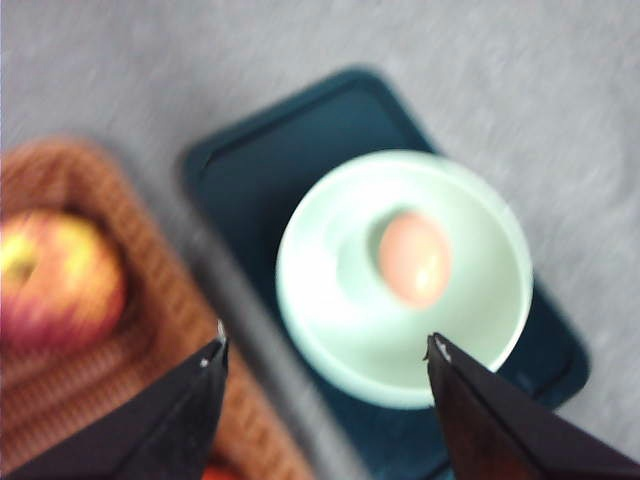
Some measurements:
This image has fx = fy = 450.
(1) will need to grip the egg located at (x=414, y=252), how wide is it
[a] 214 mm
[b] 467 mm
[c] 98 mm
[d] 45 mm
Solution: d
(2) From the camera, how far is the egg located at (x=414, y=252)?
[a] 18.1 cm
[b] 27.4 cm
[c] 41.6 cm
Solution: b
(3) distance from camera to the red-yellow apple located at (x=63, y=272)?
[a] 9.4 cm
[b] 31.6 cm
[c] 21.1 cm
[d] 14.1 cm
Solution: c
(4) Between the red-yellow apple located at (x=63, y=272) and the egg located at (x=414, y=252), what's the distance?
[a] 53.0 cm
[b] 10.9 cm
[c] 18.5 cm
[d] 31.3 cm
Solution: c
